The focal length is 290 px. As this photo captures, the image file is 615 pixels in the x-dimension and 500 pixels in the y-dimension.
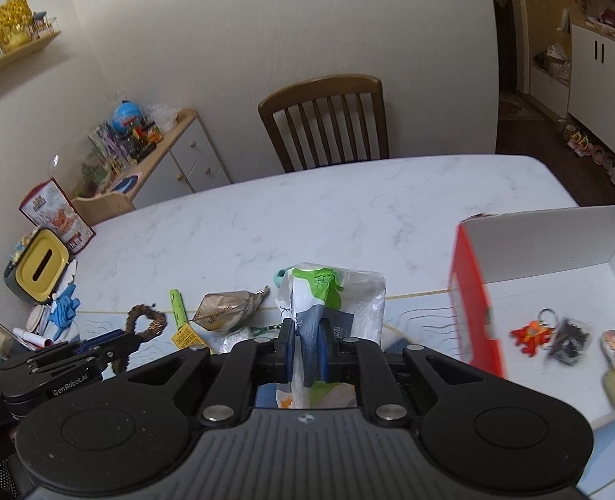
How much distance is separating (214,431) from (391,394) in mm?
41

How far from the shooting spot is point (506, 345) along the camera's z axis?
25.8cm

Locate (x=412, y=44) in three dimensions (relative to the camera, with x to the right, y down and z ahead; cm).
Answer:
(39.3, -77.1, 85.8)

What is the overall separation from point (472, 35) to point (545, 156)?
1.261 m

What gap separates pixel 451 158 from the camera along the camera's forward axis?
491 mm

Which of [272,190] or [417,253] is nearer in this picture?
[417,253]

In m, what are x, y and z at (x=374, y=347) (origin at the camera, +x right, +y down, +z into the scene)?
(0.022, 0.031, 0.090)

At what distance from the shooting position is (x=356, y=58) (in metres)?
0.930

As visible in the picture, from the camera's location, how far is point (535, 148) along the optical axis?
5.143ft

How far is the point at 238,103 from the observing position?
1085mm

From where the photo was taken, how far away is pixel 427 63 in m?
0.907

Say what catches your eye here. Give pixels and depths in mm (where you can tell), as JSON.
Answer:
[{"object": "red-and-white box", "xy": [477, 304], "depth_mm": 213}, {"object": "foil snack bag", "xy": [229, 312], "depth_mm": 328}, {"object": "orange keyring charm", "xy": [531, 336]}, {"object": "table", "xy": [348, 213], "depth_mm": 463}, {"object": "green tube", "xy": [178, 306], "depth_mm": 408}, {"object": "yellow carton", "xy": [186, 336], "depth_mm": 347}]

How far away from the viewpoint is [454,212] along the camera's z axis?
405mm

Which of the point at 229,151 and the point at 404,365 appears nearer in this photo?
the point at 404,365

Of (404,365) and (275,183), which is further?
(275,183)

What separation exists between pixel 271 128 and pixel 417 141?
2.086 feet

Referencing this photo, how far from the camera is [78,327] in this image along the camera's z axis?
0.462 metres

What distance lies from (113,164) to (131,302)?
726 millimetres
